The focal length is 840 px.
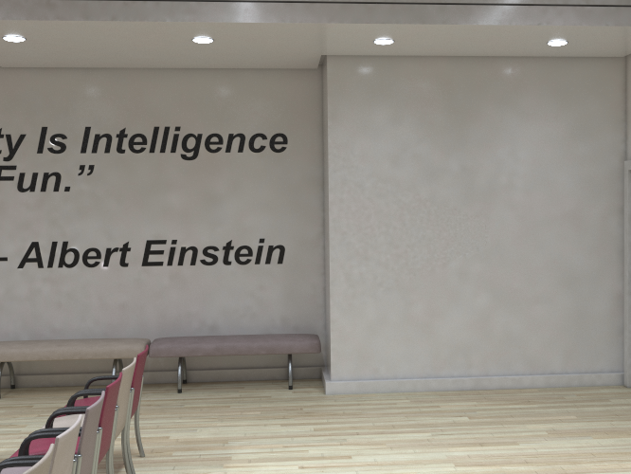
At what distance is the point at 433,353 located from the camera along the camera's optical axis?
882 centimetres

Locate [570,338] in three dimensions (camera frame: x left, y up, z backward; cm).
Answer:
(-274, -109, -888)

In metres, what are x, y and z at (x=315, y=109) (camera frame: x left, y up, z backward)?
(0.00, 1.44, -9.52)

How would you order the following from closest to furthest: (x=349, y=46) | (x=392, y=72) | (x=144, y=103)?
(x=349, y=46) < (x=392, y=72) < (x=144, y=103)

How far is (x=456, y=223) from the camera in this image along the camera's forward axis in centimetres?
878

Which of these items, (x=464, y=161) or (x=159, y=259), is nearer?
(x=464, y=161)

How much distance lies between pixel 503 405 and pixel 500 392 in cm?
55

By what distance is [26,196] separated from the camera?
9414 mm

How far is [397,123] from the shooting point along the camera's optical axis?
872 cm

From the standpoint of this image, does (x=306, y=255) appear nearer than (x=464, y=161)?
No

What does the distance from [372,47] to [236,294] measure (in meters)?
3.18

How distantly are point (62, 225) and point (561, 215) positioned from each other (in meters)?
5.45

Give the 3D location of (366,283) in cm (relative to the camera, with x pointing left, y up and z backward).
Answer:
(-53, -49, -876)

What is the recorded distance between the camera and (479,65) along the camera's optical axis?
8.74 meters

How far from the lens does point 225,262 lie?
31.3 feet

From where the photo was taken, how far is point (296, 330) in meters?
9.60

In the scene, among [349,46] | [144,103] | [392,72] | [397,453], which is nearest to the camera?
[397,453]

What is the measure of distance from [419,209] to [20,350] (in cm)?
441

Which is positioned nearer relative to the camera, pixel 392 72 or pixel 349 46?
pixel 349 46

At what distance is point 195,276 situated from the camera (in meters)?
9.53

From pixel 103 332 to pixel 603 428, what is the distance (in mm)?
5429

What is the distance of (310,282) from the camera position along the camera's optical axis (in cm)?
959

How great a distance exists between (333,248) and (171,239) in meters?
1.96
